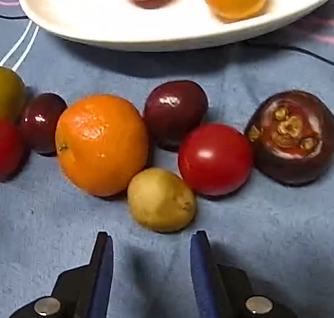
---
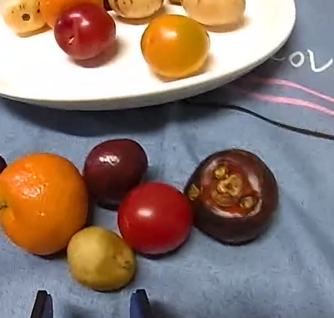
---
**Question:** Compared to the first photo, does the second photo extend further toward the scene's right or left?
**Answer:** right

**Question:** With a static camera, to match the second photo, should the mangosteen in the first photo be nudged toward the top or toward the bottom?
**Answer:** toward the bottom

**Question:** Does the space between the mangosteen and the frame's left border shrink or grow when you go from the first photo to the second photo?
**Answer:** shrink

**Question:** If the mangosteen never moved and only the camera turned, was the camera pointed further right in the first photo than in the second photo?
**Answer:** no

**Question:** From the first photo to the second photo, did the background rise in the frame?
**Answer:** no

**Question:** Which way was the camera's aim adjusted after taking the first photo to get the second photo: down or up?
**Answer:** up

